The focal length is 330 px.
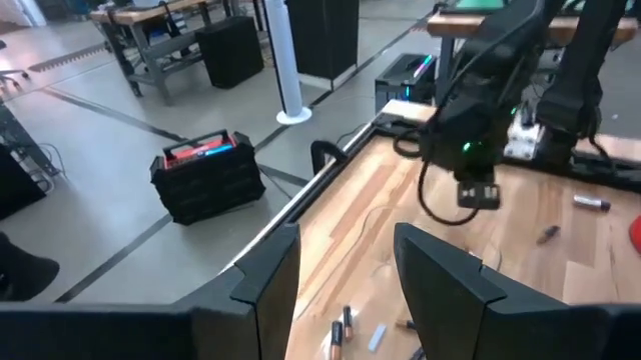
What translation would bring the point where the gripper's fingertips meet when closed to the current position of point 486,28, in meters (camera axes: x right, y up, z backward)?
(0.177, 0.196, -0.258)

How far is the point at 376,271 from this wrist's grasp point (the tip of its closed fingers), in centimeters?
41.1

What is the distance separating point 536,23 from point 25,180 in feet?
9.806

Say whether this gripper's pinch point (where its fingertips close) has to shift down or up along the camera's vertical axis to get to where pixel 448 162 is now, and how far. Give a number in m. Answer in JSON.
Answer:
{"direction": "up", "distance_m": 0.045}

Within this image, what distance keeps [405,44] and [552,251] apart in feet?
13.191

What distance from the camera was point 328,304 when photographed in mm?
465

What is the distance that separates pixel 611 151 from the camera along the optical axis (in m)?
0.642

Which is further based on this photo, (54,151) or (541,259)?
(54,151)

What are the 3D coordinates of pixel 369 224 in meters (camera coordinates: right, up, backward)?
(0.082, -0.074, -0.574)

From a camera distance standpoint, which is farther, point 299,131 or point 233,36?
point 233,36

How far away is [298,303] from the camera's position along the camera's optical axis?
47.1cm

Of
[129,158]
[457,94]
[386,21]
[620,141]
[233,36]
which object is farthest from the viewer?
[386,21]

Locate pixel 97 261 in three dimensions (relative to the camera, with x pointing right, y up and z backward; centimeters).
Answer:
(-126.0, -44.2, -179.9)

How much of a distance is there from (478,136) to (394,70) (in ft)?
5.680

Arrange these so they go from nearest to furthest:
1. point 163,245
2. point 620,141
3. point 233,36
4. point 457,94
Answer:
point 457,94, point 620,141, point 163,245, point 233,36

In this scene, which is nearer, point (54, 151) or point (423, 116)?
point (423, 116)

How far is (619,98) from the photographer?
247.6cm

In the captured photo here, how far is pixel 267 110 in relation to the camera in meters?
3.024

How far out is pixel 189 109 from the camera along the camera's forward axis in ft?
10.679

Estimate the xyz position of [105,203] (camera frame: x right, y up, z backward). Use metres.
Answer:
(-1.489, -0.142, -2.209)

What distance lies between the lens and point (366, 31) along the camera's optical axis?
15.071ft

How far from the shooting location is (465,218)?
560 mm

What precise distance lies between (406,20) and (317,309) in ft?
17.009

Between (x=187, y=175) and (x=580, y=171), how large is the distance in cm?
165.3

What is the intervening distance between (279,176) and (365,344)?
6.023ft

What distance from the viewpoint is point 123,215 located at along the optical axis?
208.0 centimetres

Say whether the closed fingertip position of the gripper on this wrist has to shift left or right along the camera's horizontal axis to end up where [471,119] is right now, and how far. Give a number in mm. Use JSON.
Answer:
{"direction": "right", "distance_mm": 162}
